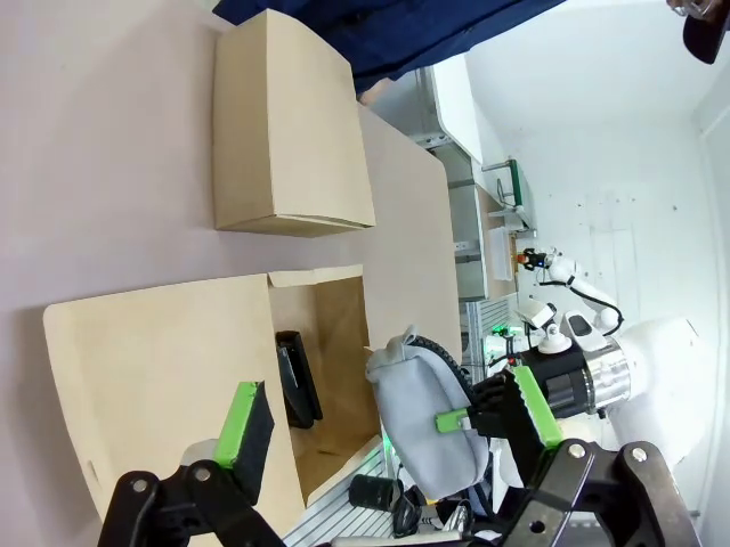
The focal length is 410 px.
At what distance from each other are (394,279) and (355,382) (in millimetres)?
301

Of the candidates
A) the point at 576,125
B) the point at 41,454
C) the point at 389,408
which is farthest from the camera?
the point at 576,125

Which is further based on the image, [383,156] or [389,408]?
[383,156]

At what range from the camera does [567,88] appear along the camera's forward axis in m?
2.56

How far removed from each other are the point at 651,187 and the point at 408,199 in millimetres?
2955

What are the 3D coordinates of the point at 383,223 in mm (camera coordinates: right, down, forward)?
(36, -107, 786)

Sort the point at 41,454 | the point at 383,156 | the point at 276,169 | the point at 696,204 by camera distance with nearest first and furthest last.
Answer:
the point at 41,454 < the point at 276,169 < the point at 383,156 < the point at 696,204

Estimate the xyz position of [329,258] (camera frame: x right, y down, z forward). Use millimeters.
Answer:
(-53, -32, 614)

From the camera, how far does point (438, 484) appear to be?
0.46m

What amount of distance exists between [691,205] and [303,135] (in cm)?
348.3

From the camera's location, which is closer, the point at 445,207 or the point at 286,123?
the point at 286,123

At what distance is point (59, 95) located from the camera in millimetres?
260

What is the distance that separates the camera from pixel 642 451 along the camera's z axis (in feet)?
0.28

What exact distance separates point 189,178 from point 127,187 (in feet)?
0.26

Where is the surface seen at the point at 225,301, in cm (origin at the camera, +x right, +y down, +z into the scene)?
(-11.3, 1.8, 32.3)

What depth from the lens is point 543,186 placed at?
326.0 centimetres

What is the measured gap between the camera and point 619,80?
230.0 cm

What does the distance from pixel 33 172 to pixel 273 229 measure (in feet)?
0.91

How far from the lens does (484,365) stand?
205.3 centimetres

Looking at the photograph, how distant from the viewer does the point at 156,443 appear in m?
0.26

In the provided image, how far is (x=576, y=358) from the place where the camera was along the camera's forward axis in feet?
1.36

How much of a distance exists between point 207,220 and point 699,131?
3788mm

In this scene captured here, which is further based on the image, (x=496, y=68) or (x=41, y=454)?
(x=496, y=68)
